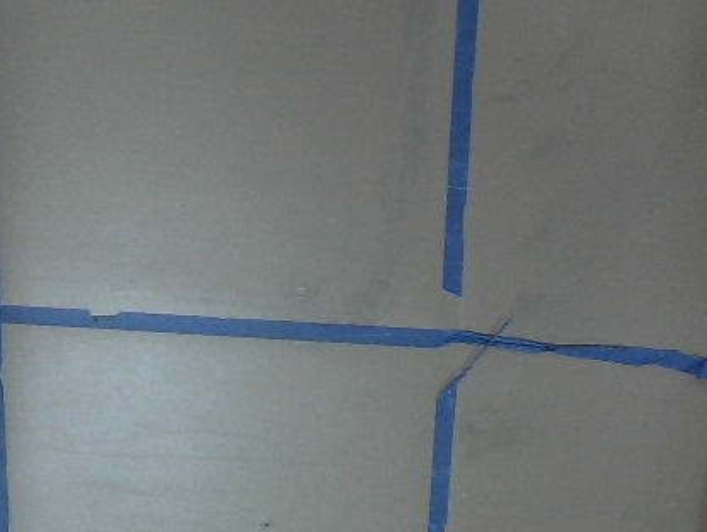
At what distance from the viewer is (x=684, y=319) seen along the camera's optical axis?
388mm

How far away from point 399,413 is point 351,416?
0.03 meters

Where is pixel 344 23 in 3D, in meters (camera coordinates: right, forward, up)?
(-0.004, 0.386, 0.116)

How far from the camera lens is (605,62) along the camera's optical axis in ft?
1.24

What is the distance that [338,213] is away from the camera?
15.63 inches

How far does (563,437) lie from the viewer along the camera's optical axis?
15.76 inches

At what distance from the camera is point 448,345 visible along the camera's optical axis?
0.40m

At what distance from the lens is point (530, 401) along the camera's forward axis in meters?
0.40

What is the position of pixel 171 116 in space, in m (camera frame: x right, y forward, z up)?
(-0.091, 0.399, 0.074)

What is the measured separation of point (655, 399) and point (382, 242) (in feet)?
0.52

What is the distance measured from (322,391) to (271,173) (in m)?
0.11

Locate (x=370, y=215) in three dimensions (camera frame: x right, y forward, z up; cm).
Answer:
(0.8, 39.6, 2.5)

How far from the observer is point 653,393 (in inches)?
15.49

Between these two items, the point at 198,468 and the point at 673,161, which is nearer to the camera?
the point at 673,161

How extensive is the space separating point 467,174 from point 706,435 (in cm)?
17.8

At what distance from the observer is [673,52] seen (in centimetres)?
37.4

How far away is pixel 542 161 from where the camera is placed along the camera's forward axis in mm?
385

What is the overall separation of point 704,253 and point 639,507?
0.13 metres

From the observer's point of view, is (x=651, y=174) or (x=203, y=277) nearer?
(x=651, y=174)

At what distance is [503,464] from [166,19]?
11.00 inches

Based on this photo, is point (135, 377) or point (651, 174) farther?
point (135, 377)
